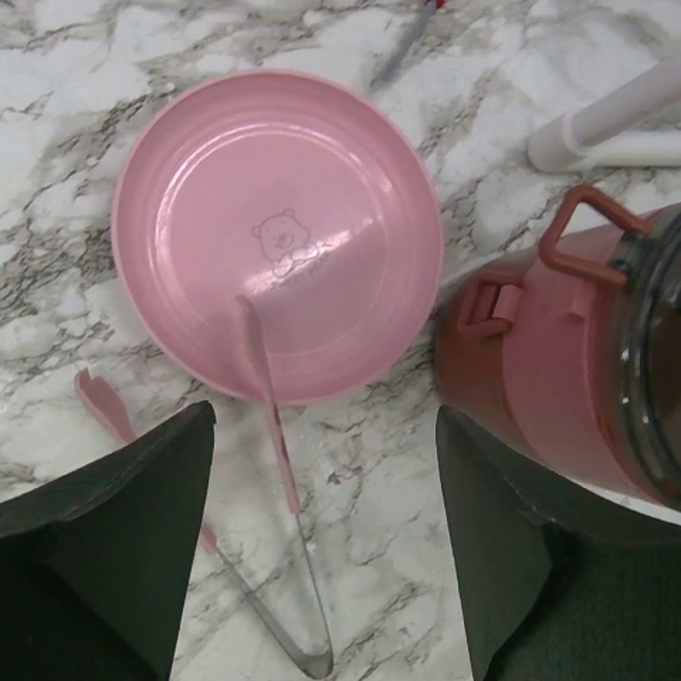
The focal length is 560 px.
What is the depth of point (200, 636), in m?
0.338
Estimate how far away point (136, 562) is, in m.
0.094
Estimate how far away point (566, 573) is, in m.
0.062
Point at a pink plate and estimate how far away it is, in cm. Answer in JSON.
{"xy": [270, 190], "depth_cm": 35.0}
